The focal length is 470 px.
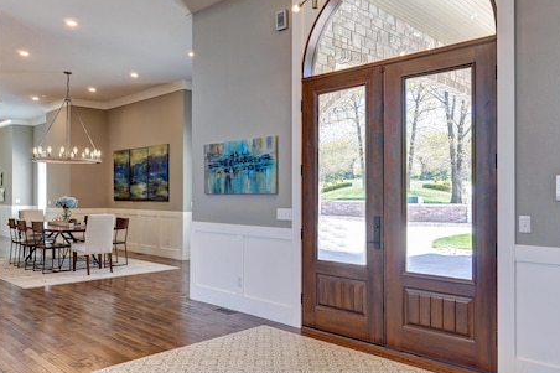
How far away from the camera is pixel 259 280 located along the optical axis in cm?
499

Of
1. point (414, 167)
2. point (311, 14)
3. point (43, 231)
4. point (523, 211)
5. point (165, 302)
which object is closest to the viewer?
point (523, 211)

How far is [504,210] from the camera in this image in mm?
3264

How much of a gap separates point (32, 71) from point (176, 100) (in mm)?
2685

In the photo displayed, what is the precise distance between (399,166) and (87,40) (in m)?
5.22

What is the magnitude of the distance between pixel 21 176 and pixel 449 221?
13341 mm

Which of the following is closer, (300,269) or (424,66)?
(424,66)

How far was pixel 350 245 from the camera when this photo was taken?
167 inches

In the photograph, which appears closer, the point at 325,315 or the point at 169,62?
the point at 325,315

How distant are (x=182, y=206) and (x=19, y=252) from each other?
3.41 metres

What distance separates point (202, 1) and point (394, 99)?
2795mm

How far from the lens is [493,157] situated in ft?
11.1

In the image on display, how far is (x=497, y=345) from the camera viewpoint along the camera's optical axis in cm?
333

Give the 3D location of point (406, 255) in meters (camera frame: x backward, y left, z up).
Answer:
(-3.83, -1.04, -0.57)

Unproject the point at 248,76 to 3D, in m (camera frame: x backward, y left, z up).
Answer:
(-5.14, 0.35, 1.21)

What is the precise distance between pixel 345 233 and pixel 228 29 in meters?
2.76

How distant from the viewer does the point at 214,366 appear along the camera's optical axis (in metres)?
3.53

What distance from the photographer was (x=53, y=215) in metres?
11.7

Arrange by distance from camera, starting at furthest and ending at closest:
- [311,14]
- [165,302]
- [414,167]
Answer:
[165,302] → [311,14] → [414,167]

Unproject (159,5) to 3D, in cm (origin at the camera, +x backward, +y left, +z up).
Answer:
(-553, 144, 215)

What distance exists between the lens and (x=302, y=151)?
181 inches

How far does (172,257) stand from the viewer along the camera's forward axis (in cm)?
964

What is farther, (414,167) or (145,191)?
(145,191)
